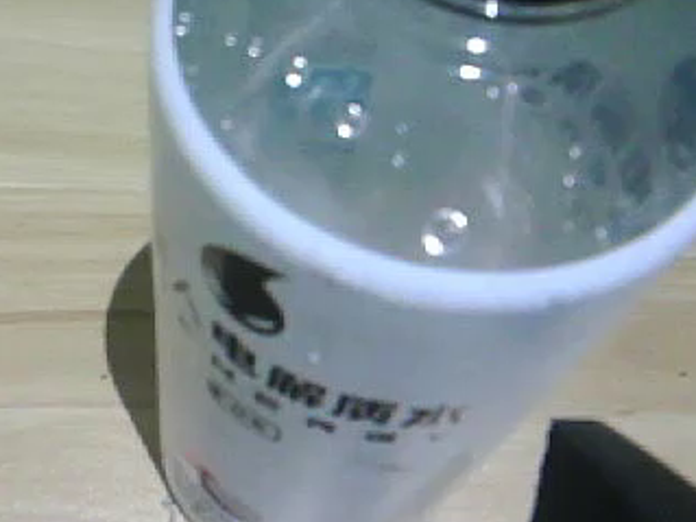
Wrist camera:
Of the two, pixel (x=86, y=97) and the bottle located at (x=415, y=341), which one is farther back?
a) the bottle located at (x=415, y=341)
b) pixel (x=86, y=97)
b) pixel (x=86, y=97)
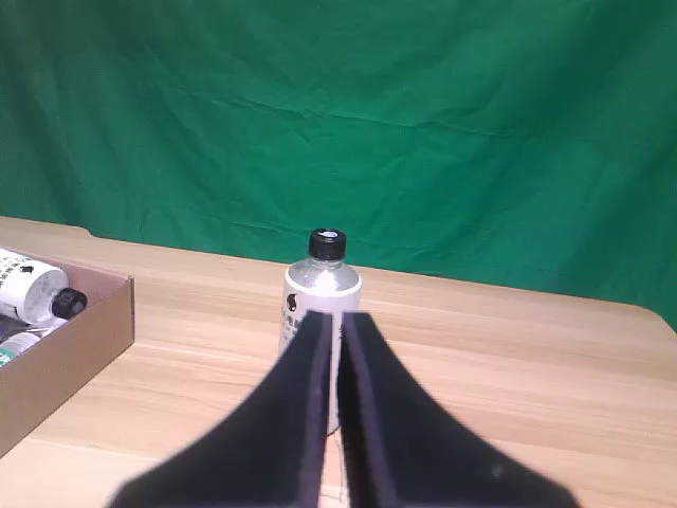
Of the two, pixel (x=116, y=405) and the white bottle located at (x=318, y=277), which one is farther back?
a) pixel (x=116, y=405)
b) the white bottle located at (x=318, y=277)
a) pixel (x=116, y=405)
